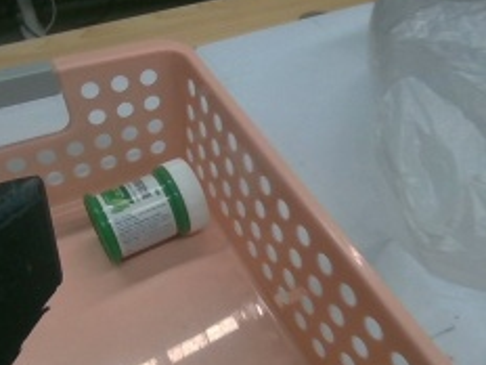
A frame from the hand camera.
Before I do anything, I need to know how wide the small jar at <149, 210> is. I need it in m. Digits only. 0.032
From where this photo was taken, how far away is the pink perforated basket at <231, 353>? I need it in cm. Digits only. 22.0
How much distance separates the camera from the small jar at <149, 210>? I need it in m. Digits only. 0.227
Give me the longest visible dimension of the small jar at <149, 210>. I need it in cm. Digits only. 5.5
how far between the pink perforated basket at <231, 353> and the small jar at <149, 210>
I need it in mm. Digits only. 81
